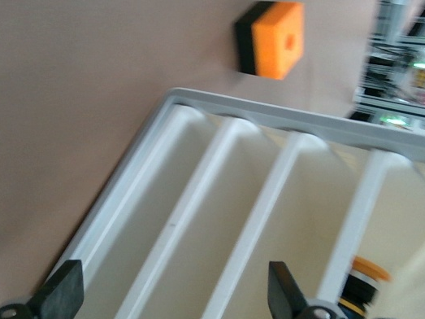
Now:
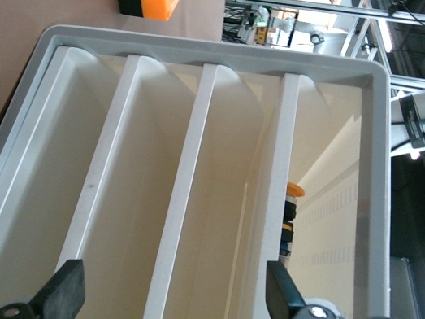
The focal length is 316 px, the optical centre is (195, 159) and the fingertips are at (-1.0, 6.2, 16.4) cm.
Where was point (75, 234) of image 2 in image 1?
[150, 264]
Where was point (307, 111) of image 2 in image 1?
[402, 189]
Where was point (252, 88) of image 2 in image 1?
[342, 156]
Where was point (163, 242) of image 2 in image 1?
[218, 289]
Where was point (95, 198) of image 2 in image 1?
[173, 236]
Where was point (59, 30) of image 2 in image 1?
[177, 92]
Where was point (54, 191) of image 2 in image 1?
[151, 221]
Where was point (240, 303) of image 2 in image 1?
out of view
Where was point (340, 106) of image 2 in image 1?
out of view
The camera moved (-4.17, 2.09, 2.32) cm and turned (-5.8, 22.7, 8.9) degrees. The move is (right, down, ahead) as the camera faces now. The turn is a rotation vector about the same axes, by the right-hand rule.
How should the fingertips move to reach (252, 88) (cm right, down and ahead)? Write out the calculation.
Same point in image 1: (342, 156)
Lens distortion: small
Corrected for the turn = (342, 156) rotated by (5.8, -22.7, -8.9) degrees = (204, 114)
Shift in x = 204 − 252 = -48 px
Pixels from centre = 204 − 195 = 9 px
Depth = (focal length × move right − pixels from centre × move ahead) ÷ shift = (316 × (-4.17) − 9 × 2.32) ÷ (-48) = (-1317.72 − 20.88) ÷ (-48) = -1338.6 ÷ (-48) = 27.9 cm
Right of the camera = (x − centre x) × depth ÷ focal length = (252 − 195) × 27.9 ÷ 316 = 5.0 cm
Down from the camera = (y − centre y) × depth ÷ focal length = (88 − 159) × 27.9 ÷ 316 = -6.3 cm
Offset = (right, down, depth) − fingertips = (5.0, -6.3, 27.9) − (-1.0, 6.2, 16.4) = (6.0, -12.5, 11.5) cm
Between the fingers? no
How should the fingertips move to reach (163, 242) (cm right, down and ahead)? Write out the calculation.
Same point in image 1: (218, 289)
Lens distortion: small
Corrected for the turn = (218, 289) rotated by (5.8, -22.7, -8.9) degrees = (109, 262)
Shift in x = 109 − 163 = -54 px
Pixels from centre = 109 − 195 = -86 px
Depth = (focal length × move right − pixels from centre × move ahead) ÷ shift = (316 × (-4.17) − (-86) × 2.32) ÷ (-54) = (-1317.72 − (-199.52)) ÷ (-54) = -1118.2 ÷ (-54) = 20.7 cm
Right of the camera = (x − centre x) × depth ÷ focal length = (163 − 195) × 20.7 ÷ 316 = -2.1 cm
Down from the camera = (y − centre y) × depth ÷ focal length = (242 − 159) × 20.7 ÷ 316 = 5.4 cm
Offset = (right, down, depth) − fingertips = (-2.1, 5.4, 20.7) − (-1.0, 6.2, 16.4) = (-1.1, -0.8, 4.3) cm
Between the fingers? no
